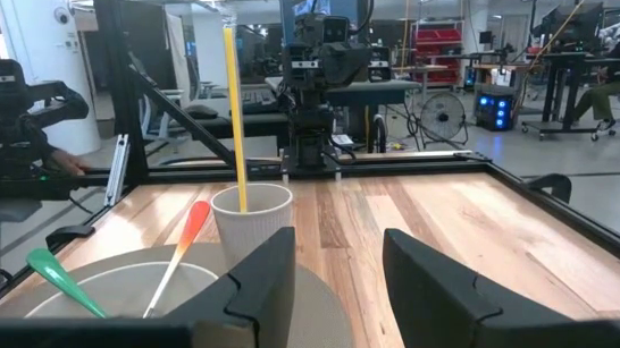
depth at the point at (65, 176): 74.6 centimetres
the point at (419, 160) distance to camera: 81.1 centimetres
the point at (516, 70) z-depth: 448.1 centimetres
